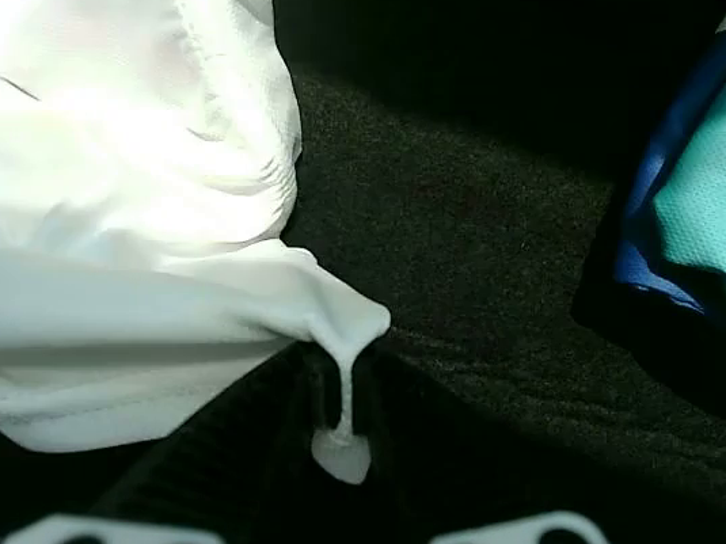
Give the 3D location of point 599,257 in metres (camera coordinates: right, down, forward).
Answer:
(0.090, -0.006, 0.230)

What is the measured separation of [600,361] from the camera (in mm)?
233

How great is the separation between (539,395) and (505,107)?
0.360 ft

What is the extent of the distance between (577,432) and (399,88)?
147 mm

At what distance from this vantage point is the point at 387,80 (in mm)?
224

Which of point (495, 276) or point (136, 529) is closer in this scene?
point (136, 529)

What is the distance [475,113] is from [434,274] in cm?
6.2

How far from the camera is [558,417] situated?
235mm

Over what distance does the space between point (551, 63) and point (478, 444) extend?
17.6 cm

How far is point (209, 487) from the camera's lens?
82 mm

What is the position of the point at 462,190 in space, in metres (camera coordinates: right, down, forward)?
(0.037, -0.030, 0.227)

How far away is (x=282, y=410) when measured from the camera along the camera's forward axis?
3.97 inches

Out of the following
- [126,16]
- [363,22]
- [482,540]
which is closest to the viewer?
[482,540]

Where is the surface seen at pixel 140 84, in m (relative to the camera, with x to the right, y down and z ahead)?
(-0.064, -0.054, 0.178)

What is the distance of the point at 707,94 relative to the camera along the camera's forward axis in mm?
196

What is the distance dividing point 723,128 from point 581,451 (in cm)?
12.9

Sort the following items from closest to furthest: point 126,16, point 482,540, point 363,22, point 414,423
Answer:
point 482,540
point 414,423
point 126,16
point 363,22

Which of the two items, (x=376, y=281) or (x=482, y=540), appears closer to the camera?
(x=482, y=540)

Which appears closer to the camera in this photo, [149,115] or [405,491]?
[405,491]

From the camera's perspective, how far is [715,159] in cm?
17.0

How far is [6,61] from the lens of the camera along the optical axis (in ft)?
0.583

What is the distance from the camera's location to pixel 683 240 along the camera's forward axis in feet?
0.557

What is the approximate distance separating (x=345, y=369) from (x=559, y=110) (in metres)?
0.152
